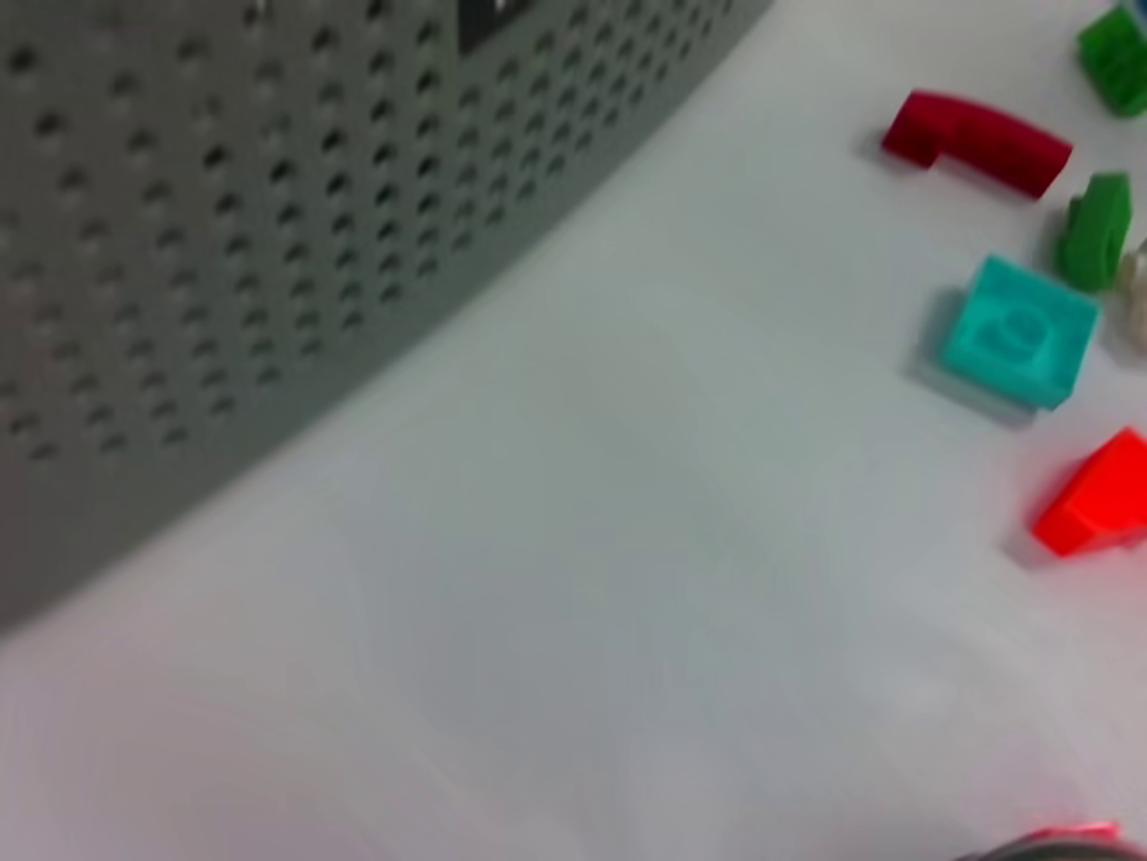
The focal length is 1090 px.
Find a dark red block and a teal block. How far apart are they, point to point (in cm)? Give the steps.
Dark red block: pixel (977, 140), depth: about 31.4 cm
Teal block: pixel (1018, 336), depth: about 27.9 cm
Difference in the image plane: about 5.9 cm
Depth difference = 31.4 - 27.9 = 3.5 cm
Distance = sqrt(difference in the image plane^2 + depth difference^2) = sqrt(5.9^2 + 3.5^2) = 6.9 cm
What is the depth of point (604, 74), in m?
0.24
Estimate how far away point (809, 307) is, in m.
0.29
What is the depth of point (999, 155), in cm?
31.4
